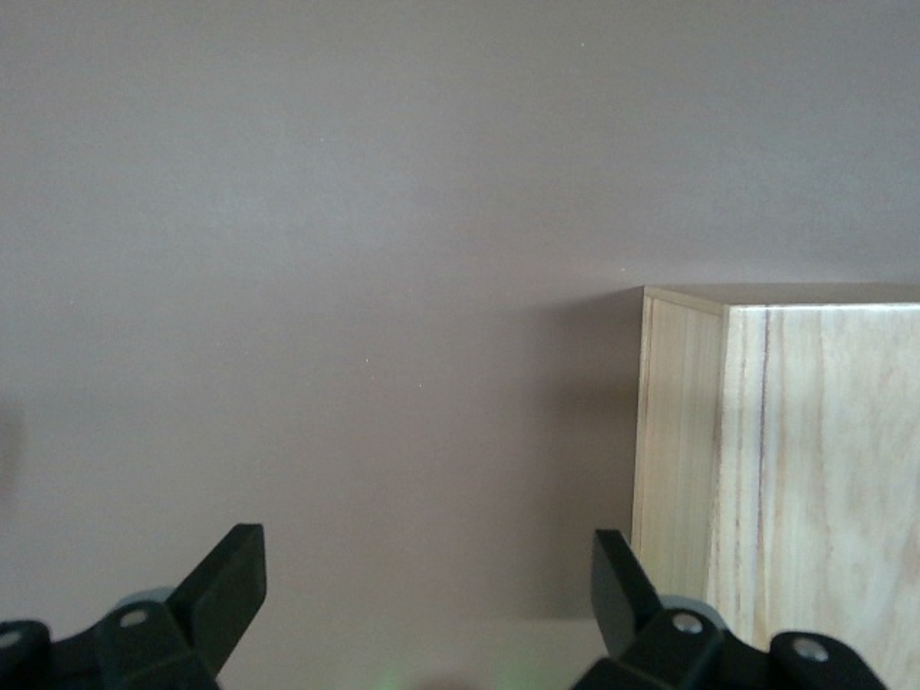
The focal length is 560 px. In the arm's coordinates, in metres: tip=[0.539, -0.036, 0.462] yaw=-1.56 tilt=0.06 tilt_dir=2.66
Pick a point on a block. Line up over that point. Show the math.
Block: pixel (778, 506)
Where the gripper would land: (467, 348)
Offset right in the image ≈ 0.245 m
Offset up in the image ≈ -0.102 m
Image right, in the arm's axes = (cos(yaw), sin(yaw)) = (cos(-1.56), sin(-1.56)) = (0.011, -1.000)
Image up, in the arm's axes = (-sin(yaw), cos(yaw)) = (1.000, 0.011)
Move = offset right × image right + offset up × image up = 0.245 × (0.011, -1.000) + (-0.102) × (1.000, 0.011) = (-0.099, -0.246) m
Goal = tip + move = (0.539, -0.036) + (-0.099, -0.246) = (0.440, -0.282) m
Distance to move = √((-0.099)² + (-0.246)²) = 0.265 m
Already lined up (within 0.02 m)? 0.265 ≥ 0.02, so no
